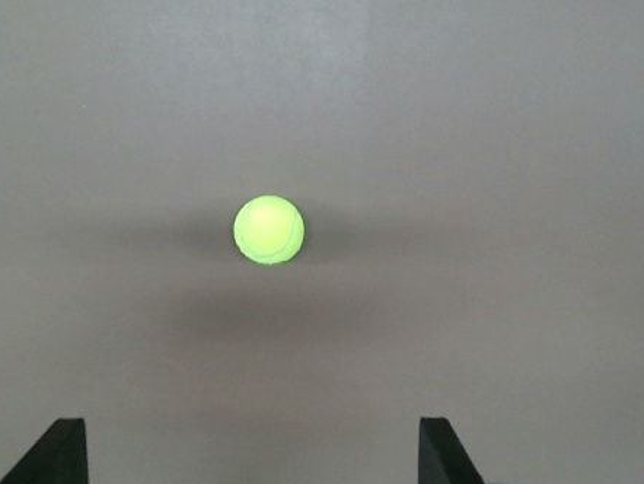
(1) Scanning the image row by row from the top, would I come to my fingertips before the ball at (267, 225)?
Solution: no
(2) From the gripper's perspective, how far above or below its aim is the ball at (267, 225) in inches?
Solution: 1.0 in up
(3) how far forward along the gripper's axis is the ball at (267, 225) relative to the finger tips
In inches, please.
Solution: about 13.0 in
